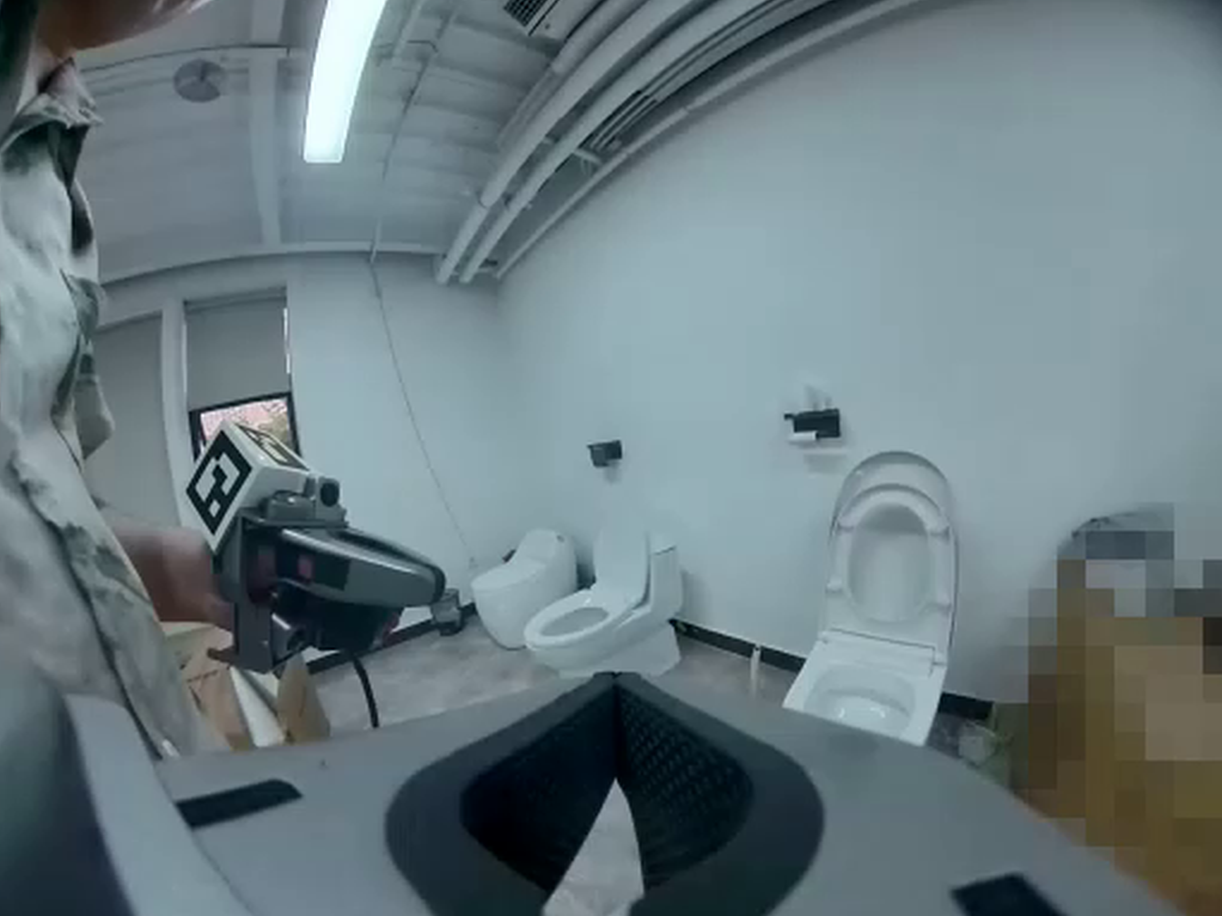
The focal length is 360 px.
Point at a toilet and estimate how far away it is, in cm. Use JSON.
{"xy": [615, 625], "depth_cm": 144.7}
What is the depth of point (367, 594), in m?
0.181
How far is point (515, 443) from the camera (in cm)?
283.6
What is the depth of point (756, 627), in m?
1.611
